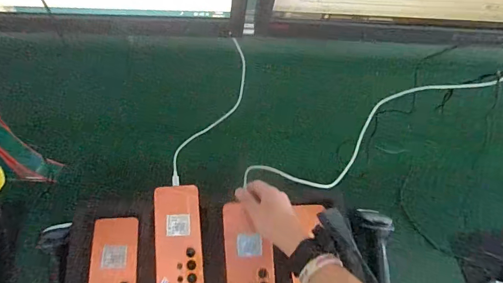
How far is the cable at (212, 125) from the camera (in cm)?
64.6
